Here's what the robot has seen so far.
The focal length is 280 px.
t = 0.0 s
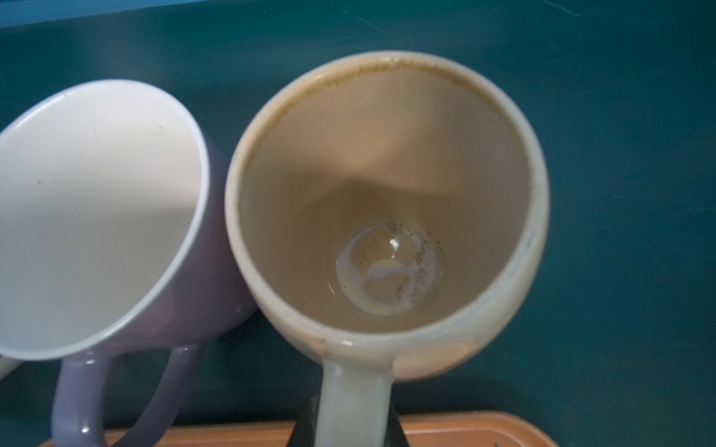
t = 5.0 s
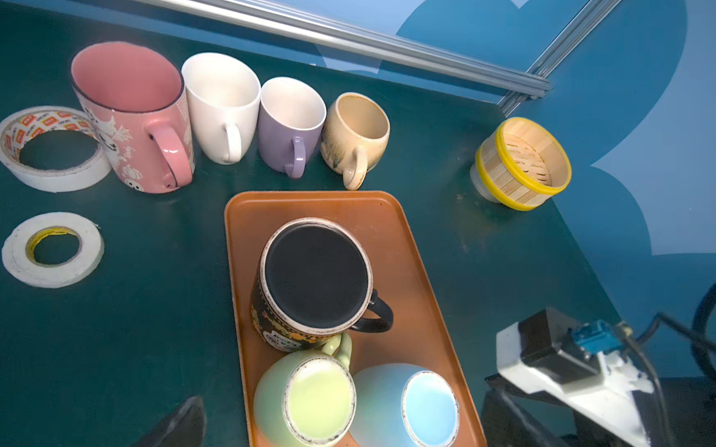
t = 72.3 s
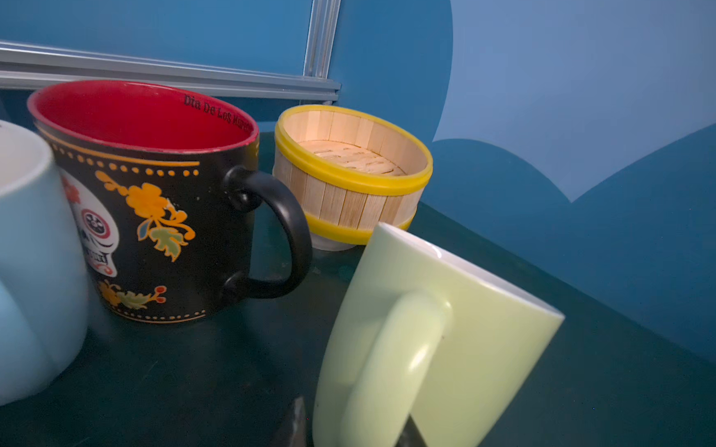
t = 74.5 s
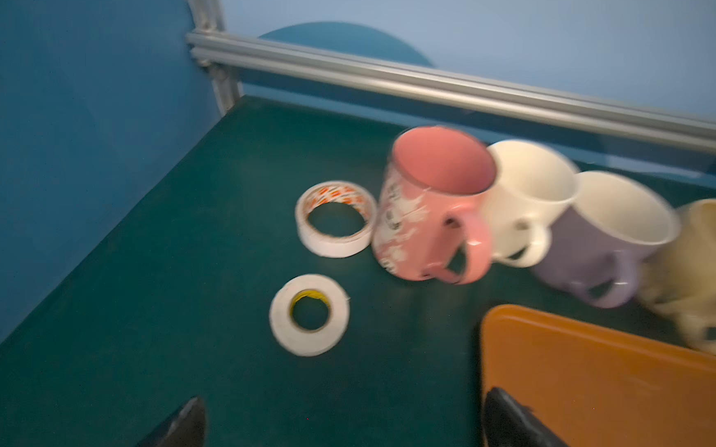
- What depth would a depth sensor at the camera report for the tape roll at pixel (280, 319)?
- 9.5 inches from the camera.
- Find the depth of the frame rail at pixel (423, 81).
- The camera is 16.1 inches from the frame rail at pixel (423, 81).
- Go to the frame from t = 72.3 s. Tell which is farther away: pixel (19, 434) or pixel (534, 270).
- Pixel (534, 270) is further.
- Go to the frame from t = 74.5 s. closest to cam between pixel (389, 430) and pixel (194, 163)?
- Pixel (389, 430) is nearer.
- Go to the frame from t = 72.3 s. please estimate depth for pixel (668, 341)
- I'd estimate 13.3 inches.
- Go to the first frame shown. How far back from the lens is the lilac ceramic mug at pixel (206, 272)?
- Roughly 3.4 inches from the viewpoint.
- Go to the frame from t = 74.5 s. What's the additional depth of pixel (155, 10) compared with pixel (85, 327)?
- Depth difference is 5.2 inches.
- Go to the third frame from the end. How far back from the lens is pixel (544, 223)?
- Roughly 24.5 inches.
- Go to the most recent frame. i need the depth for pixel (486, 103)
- 16.1 inches from the camera.
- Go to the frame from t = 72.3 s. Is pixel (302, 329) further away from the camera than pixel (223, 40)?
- No
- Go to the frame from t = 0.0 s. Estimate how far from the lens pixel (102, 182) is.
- About 4.4 inches from the camera.
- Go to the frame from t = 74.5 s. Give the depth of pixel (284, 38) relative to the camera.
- Its depth is about 17.2 inches.
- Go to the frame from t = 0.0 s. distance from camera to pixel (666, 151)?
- 7.1 inches from the camera.
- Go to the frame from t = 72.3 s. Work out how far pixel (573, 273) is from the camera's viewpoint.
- Roughly 14.9 inches.
